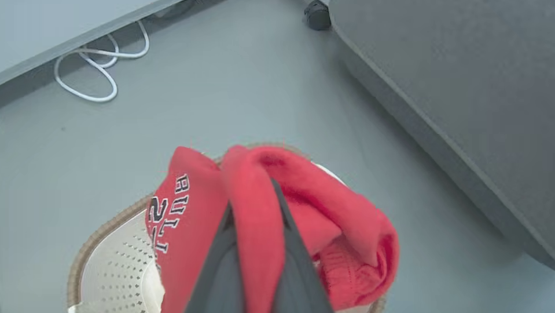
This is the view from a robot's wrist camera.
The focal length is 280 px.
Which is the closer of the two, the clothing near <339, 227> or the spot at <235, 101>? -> the clothing near <339, 227>
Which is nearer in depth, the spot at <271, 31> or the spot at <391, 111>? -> the spot at <391, 111>
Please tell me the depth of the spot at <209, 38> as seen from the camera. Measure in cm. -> 61.1 cm
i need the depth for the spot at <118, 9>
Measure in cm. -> 49.9 cm
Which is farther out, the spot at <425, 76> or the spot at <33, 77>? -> the spot at <33, 77>
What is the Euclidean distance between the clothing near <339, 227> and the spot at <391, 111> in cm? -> 43.1 cm
